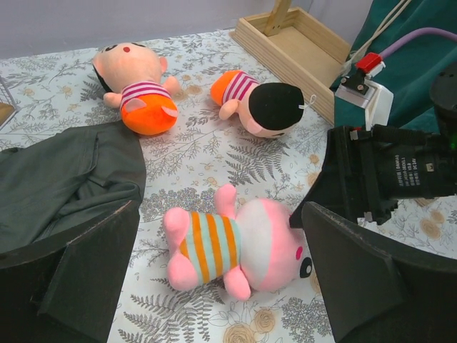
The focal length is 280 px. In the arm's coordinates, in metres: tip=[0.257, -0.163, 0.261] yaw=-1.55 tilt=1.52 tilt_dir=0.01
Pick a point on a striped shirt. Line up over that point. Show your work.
Striped shirt: at (211, 243)
Where the gripper would land: (173, 305)
Gap right in the image ≈ 0.029 m
Gap up in the image ≈ 0.050 m
Image right, in the arm's axes = (cos(yaw), sin(yaw)) = (cos(-1.55), sin(-1.55)) = (0.021, -1.000)
Image up, in the arm's axes = (-sin(yaw), cos(yaw)) = (1.000, 0.021)
Move = gap right · image right + gap up · image up = 0.029 · (0.021, -1.000) + 0.050 · (1.000, 0.021) = (0.051, -0.028) m
Target = tip + move = (0.257, -0.163) + (0.051, -0.028) = (0.308, -0.191) m
Length of the move = √(0.051² + (-0.028)²) = 0.058 m
Lined up to begin with (within 0.02 m)? 0.058 ≥ 0.02, so no
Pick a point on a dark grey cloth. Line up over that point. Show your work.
Dark grey cloth: at (61, 181)
Where the gripper would land: (173, 305)
Gap right in the image ≈ -0.164 m
Gap up in the image ≈ 0.132 m
Image right, in the arm's axes = (cos(yaw), sin(yaw)) = (cos(-1.55), sin(-1.55)) = (0.021, -1.000)
Image up, in the arm's axes = (-sin(yaw), cos(yaw)) = (1.000, 0.021)
Move = gap right · image right + gap up · image up = -0.164 · (0.021, -1.000) + 0.132 · (1.000, 0.021) = (0.129, 0.167) m
Target = tip + move = (0.257, -0.163) + (0.129, 0.167) = (0.386, 0.004) m
Length of the move = √(0.129² + 0.167²) = 0.211 m
Lined up to begin with (within 0.02 m)? 0.211 ≥ 0.02, so no
